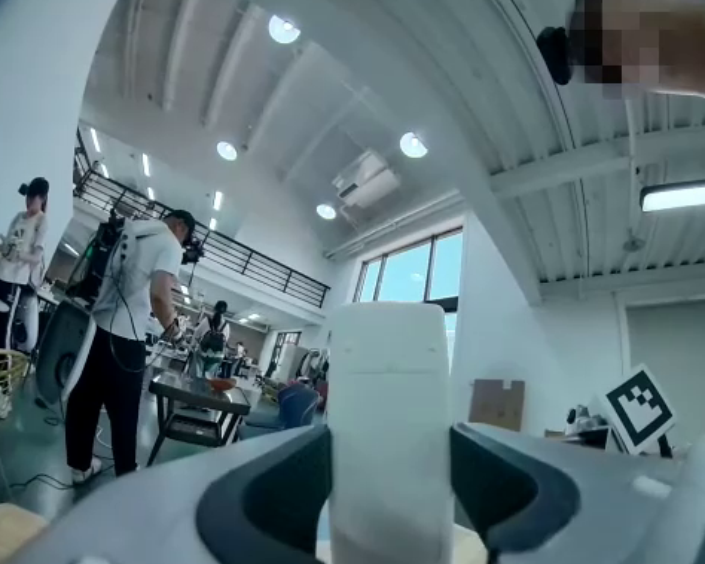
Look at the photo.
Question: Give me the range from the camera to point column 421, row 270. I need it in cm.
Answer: roughly 481.6 cm

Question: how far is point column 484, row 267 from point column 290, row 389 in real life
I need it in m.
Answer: roughly 3.274 m

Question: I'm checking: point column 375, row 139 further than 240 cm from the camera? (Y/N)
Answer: Y

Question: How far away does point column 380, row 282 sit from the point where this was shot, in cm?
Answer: roughly 580.5 cm

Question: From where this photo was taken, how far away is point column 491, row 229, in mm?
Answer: roughly 1638 mm

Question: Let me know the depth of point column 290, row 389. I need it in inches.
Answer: roughly 73.5 in

